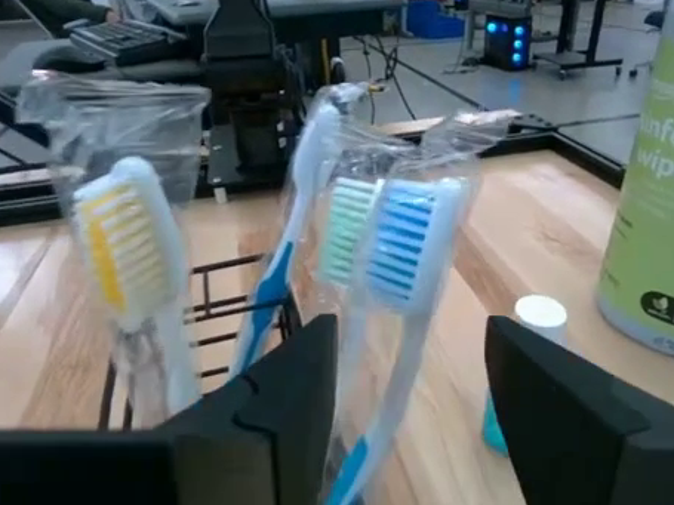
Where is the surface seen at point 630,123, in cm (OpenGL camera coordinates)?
(203.3, 89.4, -319.3)

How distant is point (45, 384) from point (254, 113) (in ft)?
1.06

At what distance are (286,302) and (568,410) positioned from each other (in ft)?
0.51

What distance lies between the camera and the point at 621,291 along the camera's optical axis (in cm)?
30.7

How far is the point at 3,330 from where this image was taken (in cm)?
37.1

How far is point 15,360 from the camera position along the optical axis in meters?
0.34

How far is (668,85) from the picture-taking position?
9.64 inches

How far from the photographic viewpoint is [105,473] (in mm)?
36

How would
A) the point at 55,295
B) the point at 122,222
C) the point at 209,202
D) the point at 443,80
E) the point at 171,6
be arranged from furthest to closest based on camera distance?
the point at 443,80, the point at 171,6, the point at 209,202, the point at 55,295, the point at 122,222

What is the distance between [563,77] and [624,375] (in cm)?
475.2

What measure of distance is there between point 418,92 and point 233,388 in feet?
13.83

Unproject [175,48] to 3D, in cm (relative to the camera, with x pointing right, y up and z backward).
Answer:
(-29.9, 38.0, -90.8)

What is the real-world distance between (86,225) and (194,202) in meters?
0.47

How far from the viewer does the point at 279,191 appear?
1.799ft

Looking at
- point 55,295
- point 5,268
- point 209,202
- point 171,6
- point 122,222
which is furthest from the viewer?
point 171,6

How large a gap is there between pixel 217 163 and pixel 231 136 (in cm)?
8.0

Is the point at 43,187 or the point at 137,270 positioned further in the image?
the point at 43,187

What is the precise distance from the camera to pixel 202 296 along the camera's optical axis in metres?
0.39

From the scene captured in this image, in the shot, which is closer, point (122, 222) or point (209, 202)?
point (122, 222)

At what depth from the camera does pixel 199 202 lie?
0.54m

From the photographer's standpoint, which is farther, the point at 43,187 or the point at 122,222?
the point at 43,187

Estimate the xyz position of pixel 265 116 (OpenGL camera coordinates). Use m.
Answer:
(-0.076, 0.147, -0.523)

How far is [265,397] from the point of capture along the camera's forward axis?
68mm
